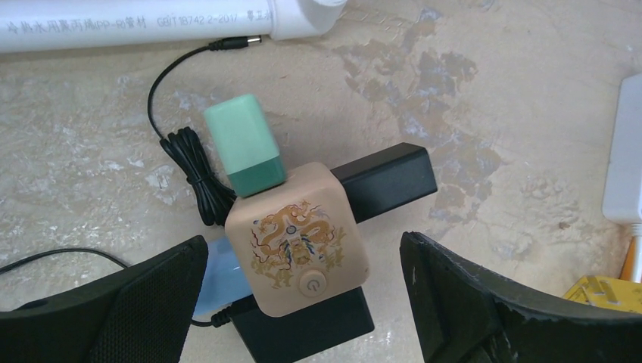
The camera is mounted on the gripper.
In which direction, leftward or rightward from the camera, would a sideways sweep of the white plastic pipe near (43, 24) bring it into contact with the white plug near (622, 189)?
rightward
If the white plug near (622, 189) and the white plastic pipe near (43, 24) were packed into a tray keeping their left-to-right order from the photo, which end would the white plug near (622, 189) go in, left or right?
right
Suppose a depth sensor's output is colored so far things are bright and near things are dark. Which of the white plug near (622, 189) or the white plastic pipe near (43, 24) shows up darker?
the white plastic pipe
